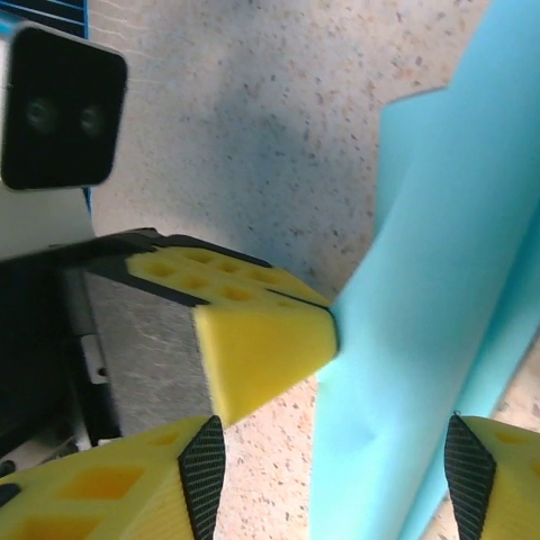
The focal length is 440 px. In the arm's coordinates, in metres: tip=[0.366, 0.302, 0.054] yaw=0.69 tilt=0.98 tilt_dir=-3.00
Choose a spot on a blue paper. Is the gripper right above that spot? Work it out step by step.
Blue paper: pixel (497, 197)
Going straight down, the gripper lands at: (438, 406)
Error right in the image ≈ 0.018 m
Error up in the image ≈ 0.051 m
Image right, in the arm's axes = (cos(yaw), sin(yaw)) = (cos(0.69), sin(0.69)) = (0.771, 0.637)
Image up, in the arm's axes = (-sin(yaw), cos(yaw)) = (-0.637, 0.771)
Move = error right × image right + error up × image up = 0.018 × (0.771, 0.637) + 0.051 × (-0.637, 0.771) = (-0.019, 0.051) m
Target = tip + move = (0.366, 0.302) + (-0.019, 0.051) = (0.347, 0.353) m
Length of the move = √((-0.019)² + 0.051²) = 0.054 m
Lined up (within 0.02 m)? 0.054 ≥ 0.02, so no
